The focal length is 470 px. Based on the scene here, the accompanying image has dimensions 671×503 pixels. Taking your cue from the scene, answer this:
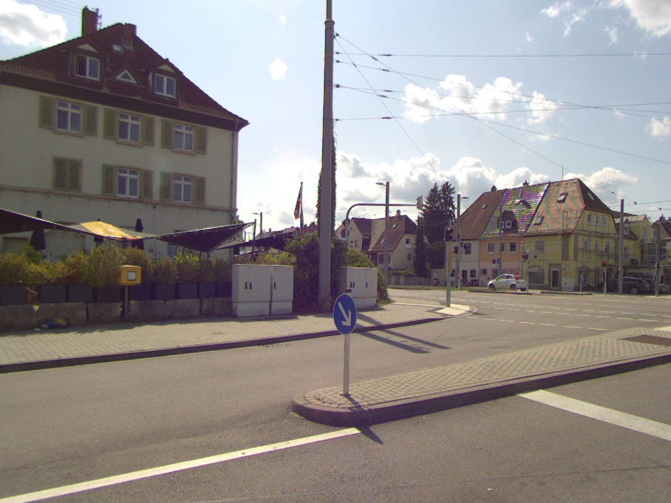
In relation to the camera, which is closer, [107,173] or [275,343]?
[275,343]

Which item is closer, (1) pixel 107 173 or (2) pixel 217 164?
(1) pixel 107 173

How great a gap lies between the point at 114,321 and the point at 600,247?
184ft

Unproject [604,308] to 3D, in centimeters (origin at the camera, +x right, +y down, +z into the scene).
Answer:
(999, 203, 1763)

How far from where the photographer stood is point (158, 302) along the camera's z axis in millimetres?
12484

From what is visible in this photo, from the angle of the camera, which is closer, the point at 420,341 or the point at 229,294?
the point at 420,341

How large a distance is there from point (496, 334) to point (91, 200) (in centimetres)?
2292

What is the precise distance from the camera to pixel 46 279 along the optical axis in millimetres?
10874

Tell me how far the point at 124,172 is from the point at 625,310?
25.0m

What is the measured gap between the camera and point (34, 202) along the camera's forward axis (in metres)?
23.8

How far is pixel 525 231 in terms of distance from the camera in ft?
184

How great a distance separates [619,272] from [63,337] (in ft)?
201

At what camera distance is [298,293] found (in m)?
15.9

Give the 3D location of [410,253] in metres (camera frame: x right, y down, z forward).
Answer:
(10.94, 0.29, 69.18)

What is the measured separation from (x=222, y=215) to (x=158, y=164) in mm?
4732

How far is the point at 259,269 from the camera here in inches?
558

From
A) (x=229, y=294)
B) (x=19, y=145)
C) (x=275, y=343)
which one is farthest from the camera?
(x=19, y=145)

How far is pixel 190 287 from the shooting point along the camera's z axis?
13.2m

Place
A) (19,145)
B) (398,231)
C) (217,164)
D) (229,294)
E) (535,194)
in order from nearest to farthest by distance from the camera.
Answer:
(229,294) < (19,145) < (217,164) < (535,194) < (398,231)

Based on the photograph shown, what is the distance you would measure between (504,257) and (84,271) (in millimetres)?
54561

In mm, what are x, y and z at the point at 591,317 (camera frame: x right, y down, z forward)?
(7753, 1925, 14387)

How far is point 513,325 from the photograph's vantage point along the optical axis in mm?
12100

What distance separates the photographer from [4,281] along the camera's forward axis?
410 inches
